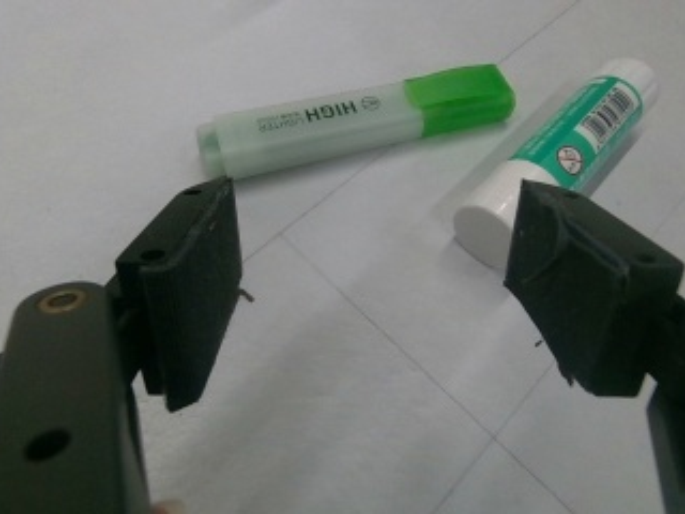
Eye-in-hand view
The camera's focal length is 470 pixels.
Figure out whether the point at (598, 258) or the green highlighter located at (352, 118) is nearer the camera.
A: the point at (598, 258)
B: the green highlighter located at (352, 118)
A
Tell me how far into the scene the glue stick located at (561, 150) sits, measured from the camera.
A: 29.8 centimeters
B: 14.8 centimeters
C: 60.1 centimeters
B
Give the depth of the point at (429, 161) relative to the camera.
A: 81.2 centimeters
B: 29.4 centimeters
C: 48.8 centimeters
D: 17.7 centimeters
D
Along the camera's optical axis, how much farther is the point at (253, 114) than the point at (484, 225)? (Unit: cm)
2.4 centimeters
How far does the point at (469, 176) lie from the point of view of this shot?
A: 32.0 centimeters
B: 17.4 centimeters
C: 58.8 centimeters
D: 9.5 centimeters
B
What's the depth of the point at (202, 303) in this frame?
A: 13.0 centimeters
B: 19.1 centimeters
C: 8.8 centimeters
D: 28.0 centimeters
C
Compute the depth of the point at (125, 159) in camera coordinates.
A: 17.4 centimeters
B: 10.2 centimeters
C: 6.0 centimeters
A
